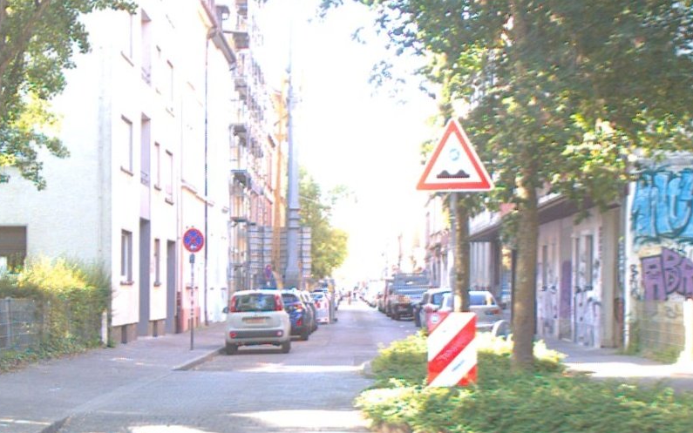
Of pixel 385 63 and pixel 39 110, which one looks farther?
pixel 39 110

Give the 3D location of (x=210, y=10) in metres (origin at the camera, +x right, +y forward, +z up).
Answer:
(-5.07, 52.48, 7.26)

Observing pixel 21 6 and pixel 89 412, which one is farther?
pixel 21 6

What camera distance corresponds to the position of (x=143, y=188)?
126ft

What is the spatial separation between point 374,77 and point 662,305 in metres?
12.6

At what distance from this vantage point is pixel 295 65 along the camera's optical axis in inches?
2657

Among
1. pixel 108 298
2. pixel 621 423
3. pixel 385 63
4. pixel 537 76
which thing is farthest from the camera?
pixel 108 298

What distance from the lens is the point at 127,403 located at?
1815cm

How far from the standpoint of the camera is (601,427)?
13025 millimetres

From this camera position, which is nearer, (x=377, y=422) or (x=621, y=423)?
(x=621, y=423)

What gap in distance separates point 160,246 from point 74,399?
24.2 meters

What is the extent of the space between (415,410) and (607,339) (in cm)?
2091

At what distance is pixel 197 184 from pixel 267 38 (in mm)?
24771

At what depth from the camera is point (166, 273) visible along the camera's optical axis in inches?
1719

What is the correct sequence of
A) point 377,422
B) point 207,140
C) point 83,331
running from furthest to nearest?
1. point 207,140
2. point 83,331
3. point 377,422

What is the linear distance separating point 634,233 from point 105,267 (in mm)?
12431

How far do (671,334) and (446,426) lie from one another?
49.8 ft

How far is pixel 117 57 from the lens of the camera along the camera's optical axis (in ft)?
112

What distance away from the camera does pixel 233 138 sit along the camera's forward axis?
67.1 meters

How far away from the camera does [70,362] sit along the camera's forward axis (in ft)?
86.3

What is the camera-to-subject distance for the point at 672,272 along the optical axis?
1253 inches

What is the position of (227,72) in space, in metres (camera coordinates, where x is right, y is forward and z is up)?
(-5.31, 63.41, 6.15)

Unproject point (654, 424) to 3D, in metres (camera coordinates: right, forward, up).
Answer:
(2.78, 12.85, -1.80)
